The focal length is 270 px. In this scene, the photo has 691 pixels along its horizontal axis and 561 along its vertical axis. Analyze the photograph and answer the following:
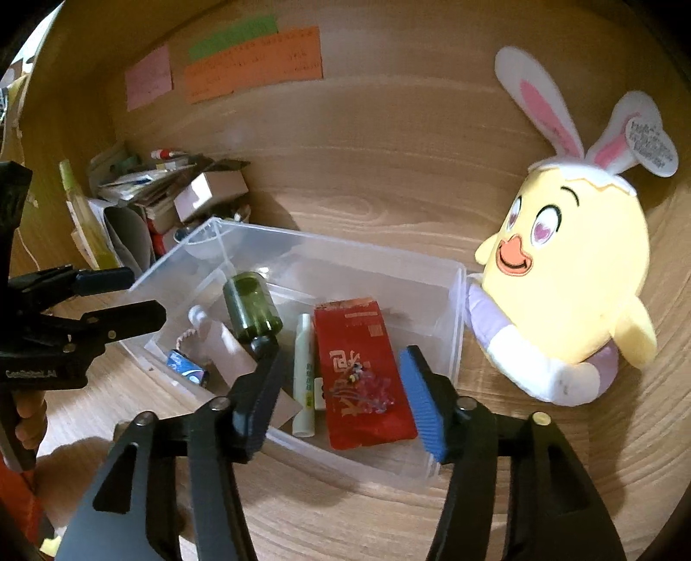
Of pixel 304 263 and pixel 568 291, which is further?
pixel 304 263

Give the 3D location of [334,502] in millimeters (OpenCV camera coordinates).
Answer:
(-4, 143, 134)

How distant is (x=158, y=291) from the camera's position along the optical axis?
0.693 ft

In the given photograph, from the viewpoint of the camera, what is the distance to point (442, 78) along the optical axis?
17.5 centimetres

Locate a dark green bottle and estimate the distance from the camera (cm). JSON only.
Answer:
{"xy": [252, 308], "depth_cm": 21.0}

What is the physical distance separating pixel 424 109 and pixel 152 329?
0.282 meters

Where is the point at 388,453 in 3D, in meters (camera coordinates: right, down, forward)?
(0.034, 0.117, 0.159)

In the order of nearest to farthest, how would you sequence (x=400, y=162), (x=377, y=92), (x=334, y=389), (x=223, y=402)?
(x=223, y=402) < (x=334, y=389) < (x=377, y=92) < (x=400, y=162)

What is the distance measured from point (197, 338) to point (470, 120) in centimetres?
34.0

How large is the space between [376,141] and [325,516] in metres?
0.324

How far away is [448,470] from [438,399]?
0.400 ft

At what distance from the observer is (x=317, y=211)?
12.69 inches

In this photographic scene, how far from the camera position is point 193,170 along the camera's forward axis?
266mm

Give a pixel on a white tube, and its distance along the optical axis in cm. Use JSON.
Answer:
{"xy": [303, 371], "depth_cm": 19.4}

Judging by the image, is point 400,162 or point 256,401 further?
point 400,162

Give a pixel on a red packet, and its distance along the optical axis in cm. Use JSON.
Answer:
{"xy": [362, 380], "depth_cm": 17.7}

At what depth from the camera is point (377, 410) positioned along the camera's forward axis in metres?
0.156

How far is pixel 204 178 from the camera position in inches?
10.27

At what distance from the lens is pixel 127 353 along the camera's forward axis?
22.3 centimetres

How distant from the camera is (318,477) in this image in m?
0.148
